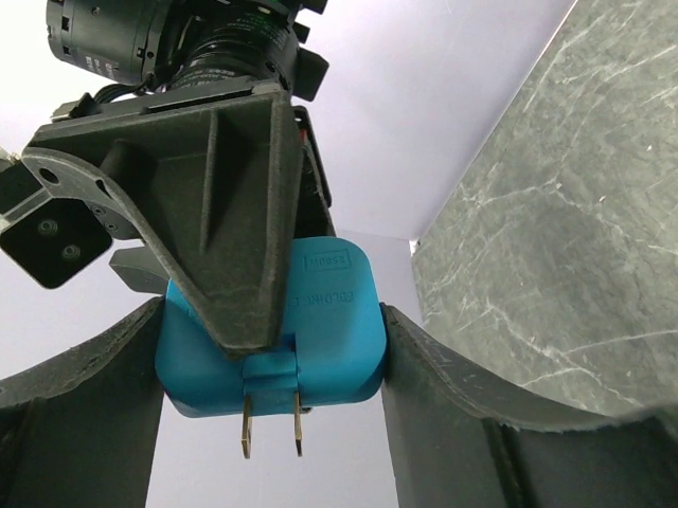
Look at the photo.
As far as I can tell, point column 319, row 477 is 25.9 inches from the camera.
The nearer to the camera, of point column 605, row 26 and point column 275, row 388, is point column 275, row 388.
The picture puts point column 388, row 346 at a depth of 4.9 inches.
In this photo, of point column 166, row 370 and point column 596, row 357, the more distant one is point column 596, row 357.
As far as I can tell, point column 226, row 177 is 5.5 inches from the camera.
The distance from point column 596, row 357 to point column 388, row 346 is 18.2 inches.
